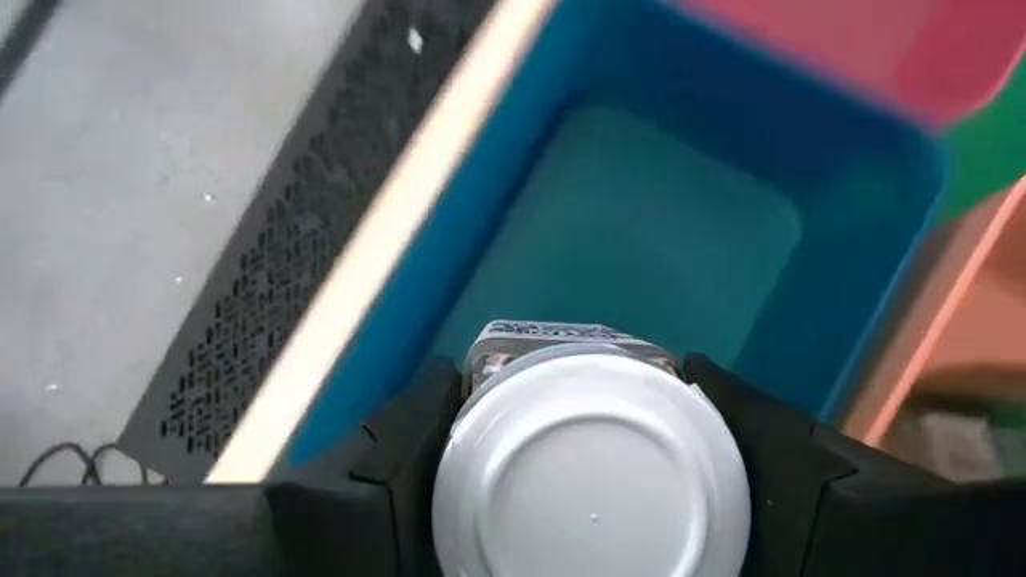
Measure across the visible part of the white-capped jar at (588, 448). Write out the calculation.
Real size ~ 4.2 cm
Opposite edges: (444, 448), (738, 448)
Size in pixels = 738 - 444 = 294 px
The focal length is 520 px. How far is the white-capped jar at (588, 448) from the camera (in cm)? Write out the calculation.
Distance = focal length * real size / size in pixels = 520 * 4.2 / 294 = 7.4 cm
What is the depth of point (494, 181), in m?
0.189
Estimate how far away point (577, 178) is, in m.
0.214
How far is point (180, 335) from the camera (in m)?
0.494
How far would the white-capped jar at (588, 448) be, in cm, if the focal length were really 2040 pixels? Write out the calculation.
Distance = focal length * real size / size in pixels = 2040 * 4.2 / 294 = 29.1 cm
